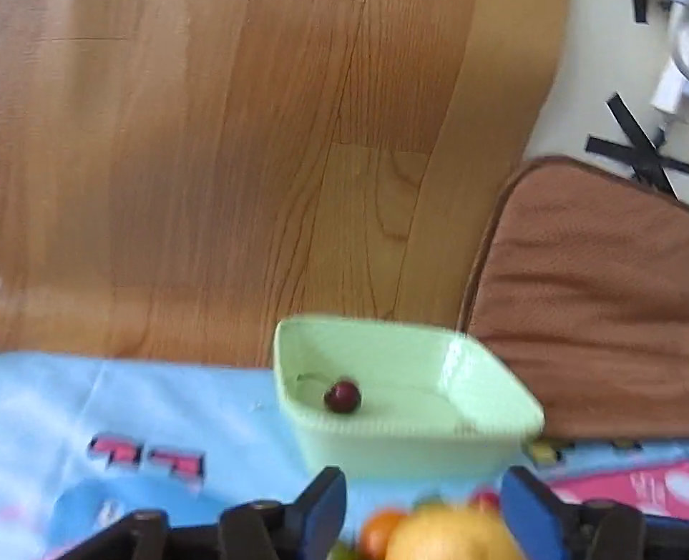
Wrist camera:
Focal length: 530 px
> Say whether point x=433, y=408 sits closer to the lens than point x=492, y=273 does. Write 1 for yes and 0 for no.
1
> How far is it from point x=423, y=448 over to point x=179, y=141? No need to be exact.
305 mm.
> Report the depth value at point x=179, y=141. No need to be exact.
416 mm.
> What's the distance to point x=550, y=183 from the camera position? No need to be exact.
486 mm.
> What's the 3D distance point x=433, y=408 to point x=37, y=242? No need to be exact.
382 mm.
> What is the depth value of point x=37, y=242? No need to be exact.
427 mm.
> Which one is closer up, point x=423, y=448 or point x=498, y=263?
Point x=423, y=448.
